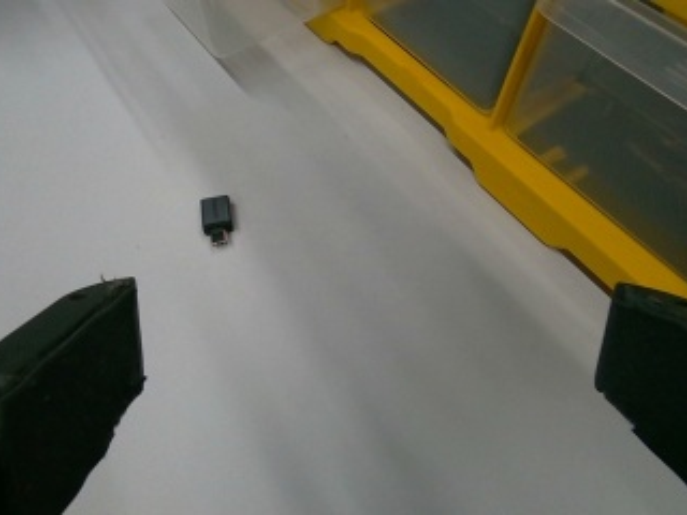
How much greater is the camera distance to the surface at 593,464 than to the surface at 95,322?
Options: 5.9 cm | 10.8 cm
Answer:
10.8 cm
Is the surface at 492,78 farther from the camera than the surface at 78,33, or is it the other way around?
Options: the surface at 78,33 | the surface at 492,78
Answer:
the surface at 78,33
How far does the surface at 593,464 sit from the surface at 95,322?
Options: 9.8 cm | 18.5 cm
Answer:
18.5 cm
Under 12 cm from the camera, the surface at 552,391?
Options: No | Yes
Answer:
No
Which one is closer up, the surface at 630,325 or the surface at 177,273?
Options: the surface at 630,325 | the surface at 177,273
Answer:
the surface at 630,325
